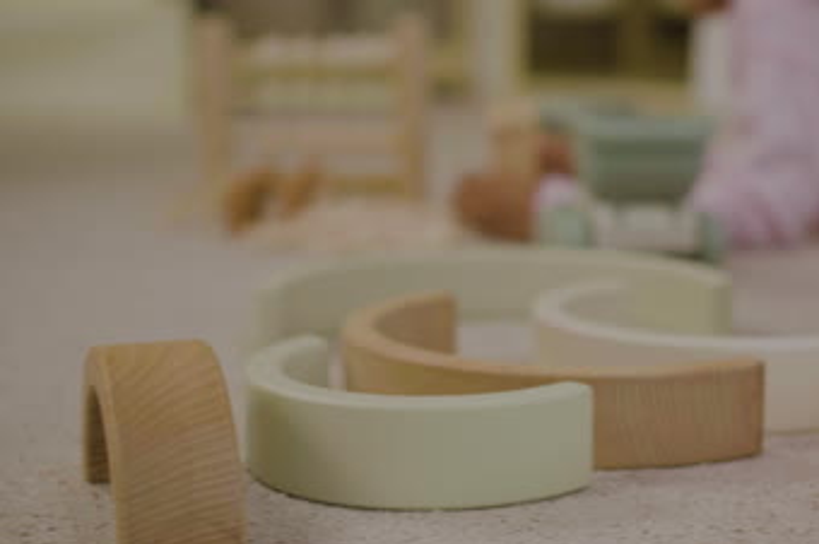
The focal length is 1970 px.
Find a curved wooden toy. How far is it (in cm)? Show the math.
Location: (495, 287)
Edges: (258, 297), (726, 282)
Span in pixels = √((726 − 258)² + (297 − 282)²) = 468 px
Actual span ≈ 16.8 cm
Distance = focal length × actual span ÷ span in pixels = 1970 × 16.8 ÷ 468 = 70.7 cm
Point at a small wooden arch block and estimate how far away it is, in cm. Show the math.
Location: (622, 391)
Edges: (343, 338), (762, 429)
Span in pixels = √((762 − 343)² + (429 − 338)²) = 429 px
Actual span ≈ 11.8 cm
Distance = focal length × actual span ÷ span in pixels = 1970 × 11.8 ÷ 429 = 54.2 cm
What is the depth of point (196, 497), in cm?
46.2
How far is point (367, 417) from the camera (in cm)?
49.5
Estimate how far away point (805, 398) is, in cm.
57.4
